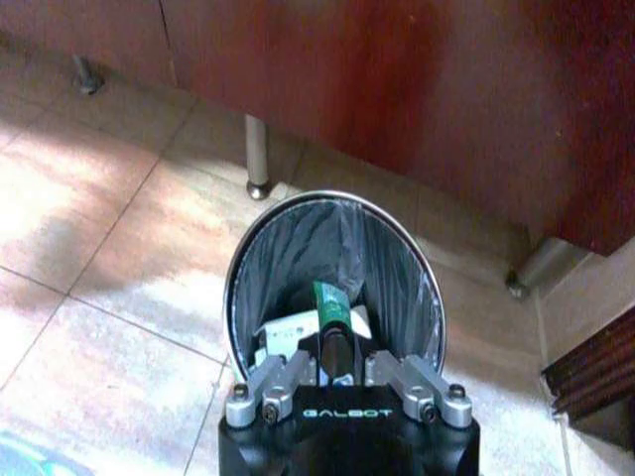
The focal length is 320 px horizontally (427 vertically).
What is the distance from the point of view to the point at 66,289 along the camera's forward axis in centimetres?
65.2

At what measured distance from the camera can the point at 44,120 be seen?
845mm

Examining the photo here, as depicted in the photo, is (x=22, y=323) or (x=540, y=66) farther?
(x=22, y=323)

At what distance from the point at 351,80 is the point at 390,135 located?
3.71 inches

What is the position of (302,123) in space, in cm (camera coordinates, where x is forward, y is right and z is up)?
(58.0, -3.4, 16.5)

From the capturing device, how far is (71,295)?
64.8 cm

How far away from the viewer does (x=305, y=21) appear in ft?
1.563

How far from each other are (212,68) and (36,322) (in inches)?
19.54

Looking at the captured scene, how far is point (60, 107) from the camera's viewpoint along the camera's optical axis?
87.4 cm

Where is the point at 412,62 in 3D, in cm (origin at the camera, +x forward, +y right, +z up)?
(46.8, 13.2, 19.9)

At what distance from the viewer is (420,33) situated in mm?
442

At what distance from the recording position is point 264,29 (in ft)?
1.640

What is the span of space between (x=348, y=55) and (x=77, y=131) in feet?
2.515

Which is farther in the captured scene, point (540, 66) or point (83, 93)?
point (83, 93)

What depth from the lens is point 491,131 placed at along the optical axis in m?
0.490

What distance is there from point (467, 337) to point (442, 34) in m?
0.493

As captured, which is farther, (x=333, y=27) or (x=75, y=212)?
(x=75, y=212)
